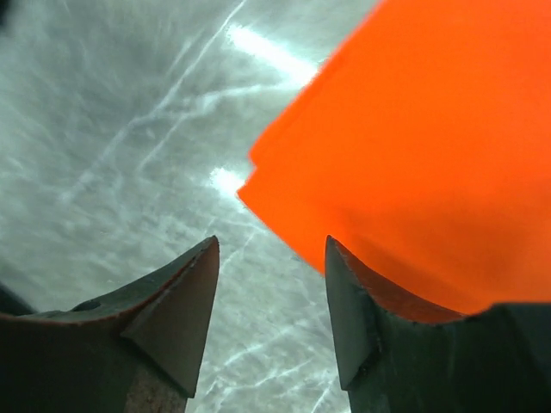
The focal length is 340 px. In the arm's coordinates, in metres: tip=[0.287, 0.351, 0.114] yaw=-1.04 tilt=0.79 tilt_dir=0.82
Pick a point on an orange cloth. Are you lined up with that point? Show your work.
Orange cloth: pixel (410, 155)
Going straight down, the gripper lands at: (309, 217)
Offset right in the picture ≈ 0.062 m
Offset up in the picture ≈ 0.041 m
Picture right, in the arm's axes = (cos(yaw), sin(yaw)) = (cos(-1.04), sin(-1.04)) = (0.506, -0.862)
Picture up, in the arm's axes = (-sin(yaw), cos(yaw)) = (0.862, 0.506)
Move = offset right × picture right + offset up × picture up = 0.062 × (0.506, -0.862) + 0.041 × (0.862, 0.506) = (0.067, -0.033) m
New position = tip + move = (0.287, 0.351) + (0.067, -0.033) = (0.354, 0.318) m
Length of the move = √(0.067² + (-0.033)²) = 0.075 m
Lined up (within 0.02 m)? 0.075 ≥ 0.02, so no
